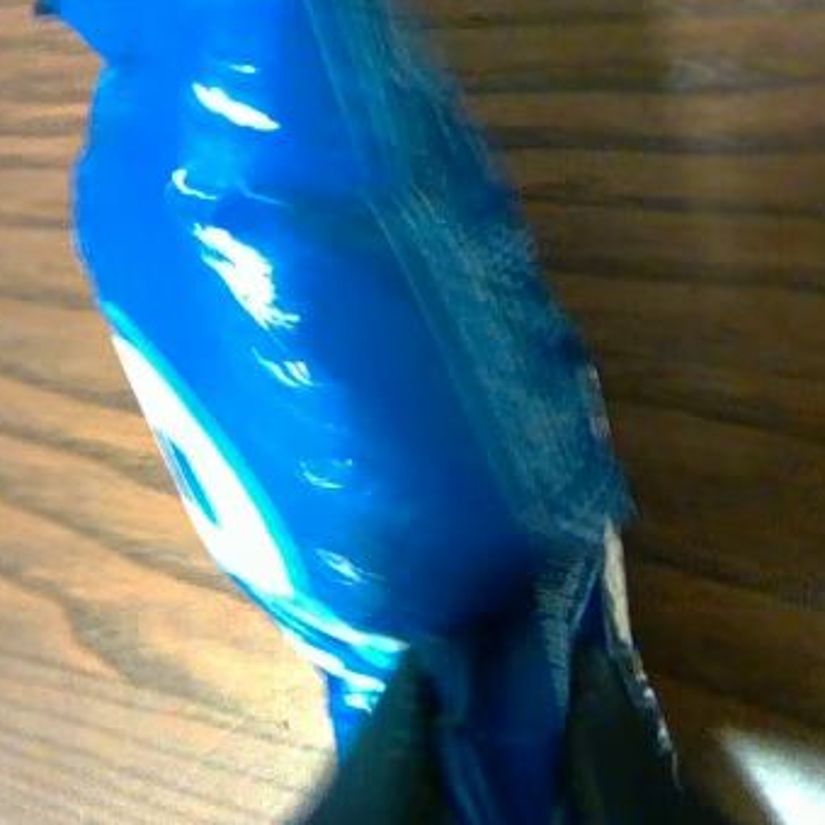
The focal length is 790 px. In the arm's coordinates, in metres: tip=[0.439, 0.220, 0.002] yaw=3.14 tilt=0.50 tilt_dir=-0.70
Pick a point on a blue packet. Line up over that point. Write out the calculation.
Blue packet: at (350, 350)
Spot straight below the gripper: (509, 679)
Error right in the image ≈ -0.003 m
Error up in the image ≈ 0.044 m
Image right, in the arm's axes = (cos(yaw), sin(yaw)) = (cos(3.14), sin(3.14)) = (-1.000, 0.002)
Image up, in the arm's axes = (-sin(yaw), cos(yaw)) = (-0.002, -1.000)
Move = error right × image right + error up × image up = -0.003 × (-1.000, 0.002) + 0.044 × (-0.002, -1.000) = (0.003, -0.044) m
Goal = tip + move = (0.439, 0.220) + (0.003, -0.044) = (0.442, 0.176) m
Distance to move = √(0.003² + (-0.044)²) = 0.044 m
Lined up to begin with (within 0.02 m)? 0.044 ≥ 0.02, so no
